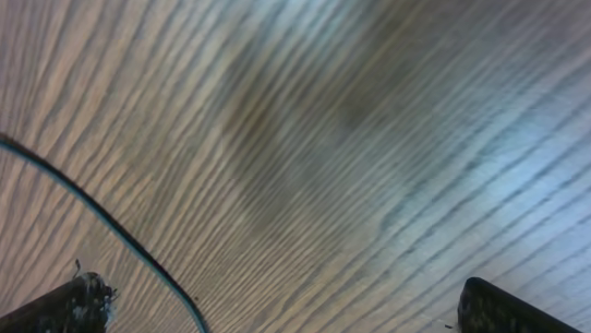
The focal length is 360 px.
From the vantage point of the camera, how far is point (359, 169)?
156 mm

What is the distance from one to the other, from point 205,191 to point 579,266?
17.6 cm

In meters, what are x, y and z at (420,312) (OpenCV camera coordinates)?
(0.066, 0.078, 0.189)

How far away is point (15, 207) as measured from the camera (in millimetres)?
205

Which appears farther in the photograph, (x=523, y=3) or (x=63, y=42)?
(x=63, y=42)

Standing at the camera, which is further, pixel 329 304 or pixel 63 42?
pixel 329 304

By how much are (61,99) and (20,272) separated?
145mm

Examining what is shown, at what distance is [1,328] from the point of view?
2.52 inches

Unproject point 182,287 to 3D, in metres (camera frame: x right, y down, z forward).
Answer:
(-0.068, 0.073, 0.212)

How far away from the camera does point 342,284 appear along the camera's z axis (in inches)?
7.46

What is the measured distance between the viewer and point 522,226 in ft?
0.509

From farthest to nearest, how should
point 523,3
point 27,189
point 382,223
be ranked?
1. point 27,189
2. point 382,223
3. point 523,3

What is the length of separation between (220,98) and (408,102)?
77mm

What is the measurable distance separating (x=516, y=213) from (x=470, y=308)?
8.2 cm

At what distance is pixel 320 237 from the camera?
0.177 metres

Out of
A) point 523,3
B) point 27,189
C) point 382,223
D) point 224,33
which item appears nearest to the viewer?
point 523,3

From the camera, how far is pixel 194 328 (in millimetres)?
230

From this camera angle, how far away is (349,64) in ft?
0.445

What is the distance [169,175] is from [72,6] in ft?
0.272

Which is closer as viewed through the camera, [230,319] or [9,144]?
[9,144]

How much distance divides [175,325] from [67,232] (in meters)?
0.091

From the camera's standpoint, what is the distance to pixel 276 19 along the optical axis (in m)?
0.132

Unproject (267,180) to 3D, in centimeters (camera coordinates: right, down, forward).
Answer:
(-1.3, 0.7, 16.7)
